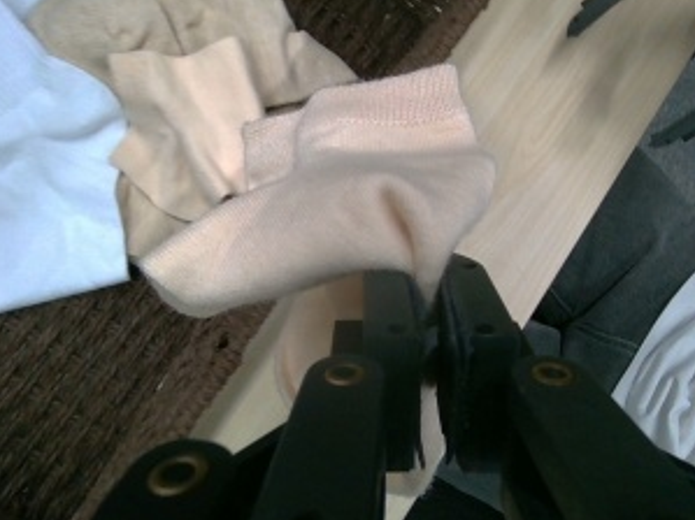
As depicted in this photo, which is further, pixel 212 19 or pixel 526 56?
pixel 526 56

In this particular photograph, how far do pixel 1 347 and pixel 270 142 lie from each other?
0.21 metres

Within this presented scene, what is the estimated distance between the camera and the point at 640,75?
0.38m

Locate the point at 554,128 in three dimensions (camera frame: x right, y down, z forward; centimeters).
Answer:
(15.2, -9.7, 36.3)

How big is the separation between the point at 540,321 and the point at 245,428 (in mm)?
331

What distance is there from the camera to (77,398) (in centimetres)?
28.4

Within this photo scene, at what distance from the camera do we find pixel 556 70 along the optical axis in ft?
1.20

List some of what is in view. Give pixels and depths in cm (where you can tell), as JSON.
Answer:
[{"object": "beige sock", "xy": [345, 203]}, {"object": "basket", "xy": [8, 391], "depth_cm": 27.7}]

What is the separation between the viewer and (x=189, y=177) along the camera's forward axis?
0.915 feet

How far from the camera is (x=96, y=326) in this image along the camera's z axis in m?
0.29

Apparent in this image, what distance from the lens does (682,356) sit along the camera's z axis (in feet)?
1.37

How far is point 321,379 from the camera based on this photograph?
72mm

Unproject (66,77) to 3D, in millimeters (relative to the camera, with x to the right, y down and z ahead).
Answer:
(-145, -94, 267)

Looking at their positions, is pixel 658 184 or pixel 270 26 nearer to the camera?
pixel 270 26

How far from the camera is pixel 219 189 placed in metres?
0.26

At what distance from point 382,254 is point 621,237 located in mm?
419

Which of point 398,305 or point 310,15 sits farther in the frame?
point 310,15

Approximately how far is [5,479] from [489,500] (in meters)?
0.39
